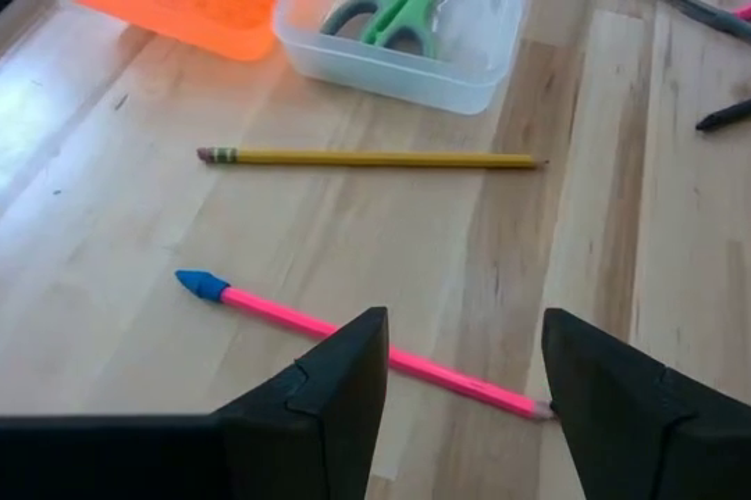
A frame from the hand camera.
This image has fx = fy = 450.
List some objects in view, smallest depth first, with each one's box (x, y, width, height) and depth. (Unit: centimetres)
- pink pencil: [175, 271, 379, 148], 20.2 cm
- yellow pencil: [197, 147, 340, 22], 24.0 cm
- clear plastic container: [274, 0, 249, 114], 29.4 cm

